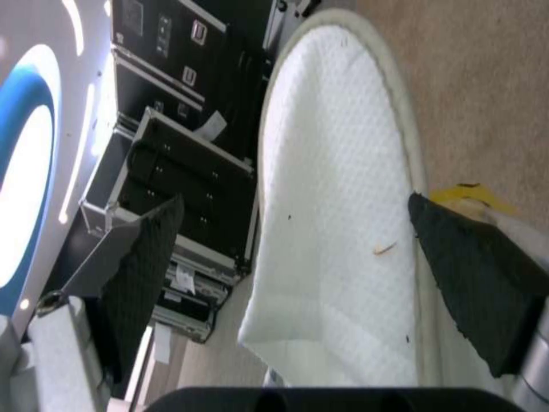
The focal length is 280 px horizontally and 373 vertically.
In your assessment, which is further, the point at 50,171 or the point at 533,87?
the point at 50,171

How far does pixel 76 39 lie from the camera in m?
4.416

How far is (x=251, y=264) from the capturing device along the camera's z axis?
4.685 feet

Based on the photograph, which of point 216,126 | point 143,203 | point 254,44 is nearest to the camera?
point 143,203

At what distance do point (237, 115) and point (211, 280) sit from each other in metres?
0.795

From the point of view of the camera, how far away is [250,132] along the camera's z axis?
1.785 meters

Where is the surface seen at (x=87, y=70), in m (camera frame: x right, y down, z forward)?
(-3.297, -1.763, 4.816)

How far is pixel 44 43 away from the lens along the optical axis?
3851 millimetres

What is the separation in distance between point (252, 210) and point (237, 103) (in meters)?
0.596

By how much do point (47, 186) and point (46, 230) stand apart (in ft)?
1.904

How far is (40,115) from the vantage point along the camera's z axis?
408.5 cm

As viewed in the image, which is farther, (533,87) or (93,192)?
(93,192)

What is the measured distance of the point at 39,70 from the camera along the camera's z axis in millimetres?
3864

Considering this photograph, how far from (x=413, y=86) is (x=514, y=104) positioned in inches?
10.18

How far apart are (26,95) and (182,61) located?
9.831 feet

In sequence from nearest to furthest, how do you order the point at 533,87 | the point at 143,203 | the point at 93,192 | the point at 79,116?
the point at 533,87 → the point at 143,203 → the point at 93,192 → the point at 79,116

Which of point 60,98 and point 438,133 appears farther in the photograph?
point 60,98

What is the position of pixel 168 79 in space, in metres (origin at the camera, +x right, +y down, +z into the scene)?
(-0.947, -0.836, 2.457)

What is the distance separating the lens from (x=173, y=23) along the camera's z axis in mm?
2102

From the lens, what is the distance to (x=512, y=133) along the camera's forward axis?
44.7cm

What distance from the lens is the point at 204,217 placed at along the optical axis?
1.373 meters

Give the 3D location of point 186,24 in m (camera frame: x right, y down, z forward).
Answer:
(-0.674, -1.024, 2.097)

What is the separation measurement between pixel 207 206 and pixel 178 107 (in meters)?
1.535
